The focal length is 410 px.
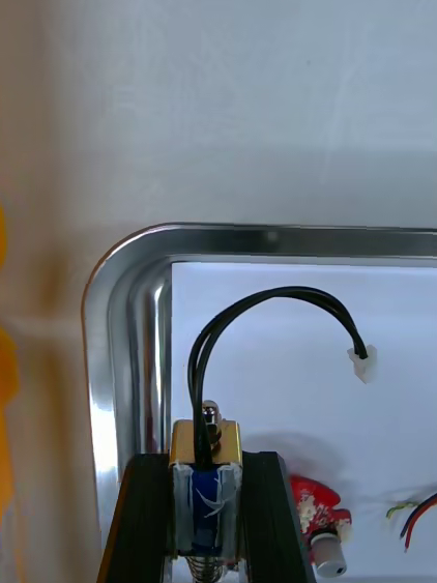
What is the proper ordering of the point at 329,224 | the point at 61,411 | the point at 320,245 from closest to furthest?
the point at 320,245 < the point at 329,224 < the point at 61,411

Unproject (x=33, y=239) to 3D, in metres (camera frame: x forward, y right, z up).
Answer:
(0.177, -0.082, 0.023)

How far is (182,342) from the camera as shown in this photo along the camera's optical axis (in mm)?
196

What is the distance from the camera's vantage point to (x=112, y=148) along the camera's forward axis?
166 mm

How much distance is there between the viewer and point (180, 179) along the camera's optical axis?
0.566ft

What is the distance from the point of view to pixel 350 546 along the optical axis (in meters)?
0.249

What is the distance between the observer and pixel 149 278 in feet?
0.575

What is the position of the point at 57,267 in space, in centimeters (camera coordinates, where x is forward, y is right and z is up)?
(18.2, -7.3, 1.1)

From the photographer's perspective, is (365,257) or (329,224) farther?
(329,224)

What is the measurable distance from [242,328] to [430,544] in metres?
0.186

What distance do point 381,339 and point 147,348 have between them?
0.114m

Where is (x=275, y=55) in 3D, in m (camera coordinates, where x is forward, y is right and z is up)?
(0.160, 0.023, 0.095)

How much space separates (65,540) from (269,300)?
0.180 meters

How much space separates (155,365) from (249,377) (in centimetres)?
4.7

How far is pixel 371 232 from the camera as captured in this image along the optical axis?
6.05 inches

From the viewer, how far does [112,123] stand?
0.536ft

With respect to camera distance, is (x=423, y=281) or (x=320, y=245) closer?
(x=320, y=245)

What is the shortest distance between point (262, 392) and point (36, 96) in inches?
6.63

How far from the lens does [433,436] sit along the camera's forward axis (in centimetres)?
22.5

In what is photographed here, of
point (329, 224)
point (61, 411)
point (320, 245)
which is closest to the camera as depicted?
point (320, 245)

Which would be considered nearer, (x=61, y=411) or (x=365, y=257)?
(x=365, y=257)

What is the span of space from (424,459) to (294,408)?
0.273 feet

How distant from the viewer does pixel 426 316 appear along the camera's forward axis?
20.1cm
